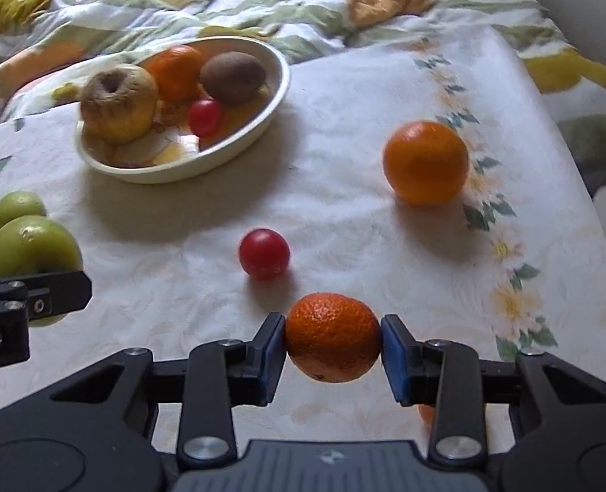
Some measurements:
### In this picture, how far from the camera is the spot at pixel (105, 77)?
31.2 cm

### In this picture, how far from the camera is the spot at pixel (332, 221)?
27.9 cm

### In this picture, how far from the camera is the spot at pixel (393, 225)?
27.1 cm

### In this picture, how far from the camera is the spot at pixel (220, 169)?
32.0 cm

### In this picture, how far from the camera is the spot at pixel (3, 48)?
86.4 cm

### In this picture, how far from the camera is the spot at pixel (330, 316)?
12.4 cm

